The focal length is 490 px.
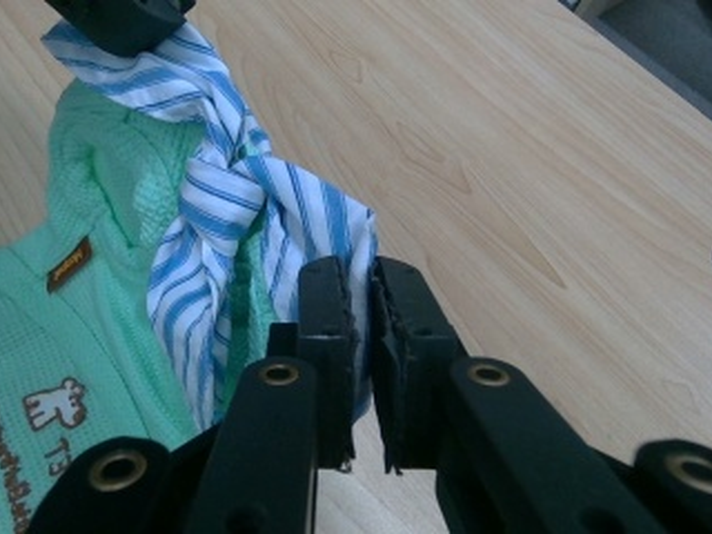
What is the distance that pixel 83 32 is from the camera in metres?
0.119

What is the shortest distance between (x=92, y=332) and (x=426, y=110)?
226 mm

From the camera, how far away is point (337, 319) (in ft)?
0.246

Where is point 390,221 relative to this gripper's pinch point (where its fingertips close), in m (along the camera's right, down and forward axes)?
(0.019, -0.031, 0.149)

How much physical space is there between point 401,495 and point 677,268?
200 millimetres

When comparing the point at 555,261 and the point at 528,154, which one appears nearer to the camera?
the point at 555,261

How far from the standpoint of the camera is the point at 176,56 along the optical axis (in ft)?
0.409

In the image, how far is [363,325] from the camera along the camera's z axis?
0.294ft

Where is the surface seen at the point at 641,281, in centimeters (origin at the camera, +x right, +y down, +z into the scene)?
(15.4, 0.8, 27.4)

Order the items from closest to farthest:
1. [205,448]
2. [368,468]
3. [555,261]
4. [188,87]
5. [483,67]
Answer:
[205,448]
[188,87]
[368,468]
[555,261]
[483,67]

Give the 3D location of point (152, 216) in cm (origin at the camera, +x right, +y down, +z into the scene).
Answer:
(-5.8, -1.4, 13.4)

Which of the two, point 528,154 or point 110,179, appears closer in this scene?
point 110,179

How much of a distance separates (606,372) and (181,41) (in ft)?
0.770

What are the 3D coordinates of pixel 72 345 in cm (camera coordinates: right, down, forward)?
(-12.4, 3.5, 20.2)

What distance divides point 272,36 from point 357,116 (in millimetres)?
83

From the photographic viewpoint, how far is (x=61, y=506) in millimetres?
48

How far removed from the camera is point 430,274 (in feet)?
0.827

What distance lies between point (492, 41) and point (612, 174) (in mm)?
124

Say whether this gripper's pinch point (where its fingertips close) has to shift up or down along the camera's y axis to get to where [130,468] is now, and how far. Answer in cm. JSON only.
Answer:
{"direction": "down", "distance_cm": 1.8}

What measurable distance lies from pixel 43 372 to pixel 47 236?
0.218 feet

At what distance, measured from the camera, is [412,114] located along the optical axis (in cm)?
29.9

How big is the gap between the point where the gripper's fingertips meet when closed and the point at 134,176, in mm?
71

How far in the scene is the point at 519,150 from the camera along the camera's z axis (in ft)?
0.988

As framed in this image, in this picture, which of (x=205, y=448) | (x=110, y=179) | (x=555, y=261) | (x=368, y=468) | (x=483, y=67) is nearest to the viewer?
(x=205, y=448)

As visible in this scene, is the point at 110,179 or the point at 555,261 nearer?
the point at 110,179

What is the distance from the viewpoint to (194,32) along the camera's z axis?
12.8 cm

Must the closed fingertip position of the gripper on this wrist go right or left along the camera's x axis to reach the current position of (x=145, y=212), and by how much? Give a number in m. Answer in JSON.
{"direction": "left", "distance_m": 0.059}
